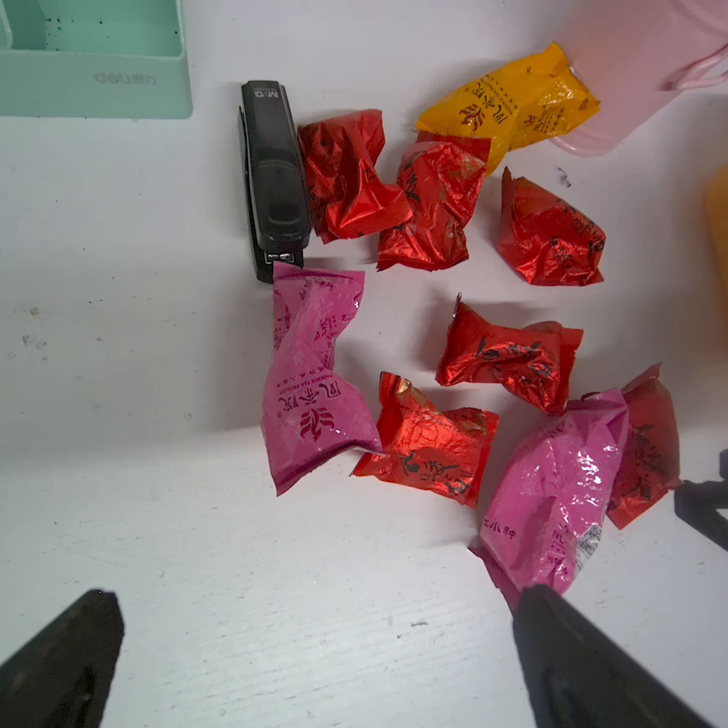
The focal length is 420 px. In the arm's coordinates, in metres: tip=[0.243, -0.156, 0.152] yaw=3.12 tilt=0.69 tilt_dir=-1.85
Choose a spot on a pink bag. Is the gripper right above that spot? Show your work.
Pink bag: pixel (551, 492)
Where the gripper would land: (270, 517)
Offset right in the image: about 0.139 m
Offset up in the image: about 0.014 m
Image right, in the arm's axes = (cos(yaw), sin(yaw)) = (cos(3.12), sin(3.12)) = (-1.000, 0.022)
Image up, in the arm's axes = (-sin(yaw), cos(yaw)) = (-0.022, -1.000)
Move = offset right * image right + offset up * image up = 0.139 * (-1.000, 0.022) + 0.014 * (-0.022, -1.000) = (-0.139, -0.011) m
Goal = tip + move = (0.243, -0.156) + (-0.139, -0.011) = (0.104, -0.167) m
Distance to move = sqrt((-0.139)^2 + (-0.011)^2) = 0.139 m
Lined up (within 0.02 m)? 0.139 >= 0.02, so no
